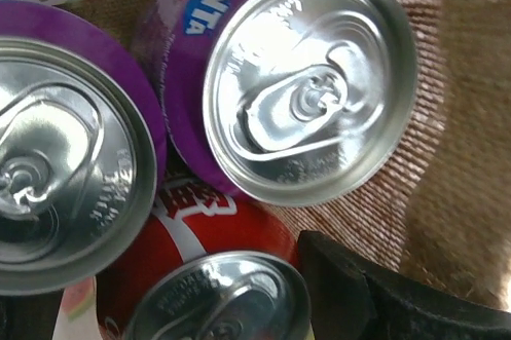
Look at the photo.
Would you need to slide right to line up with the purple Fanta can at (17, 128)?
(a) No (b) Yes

a

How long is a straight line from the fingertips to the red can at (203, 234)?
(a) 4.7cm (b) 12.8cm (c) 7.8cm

a

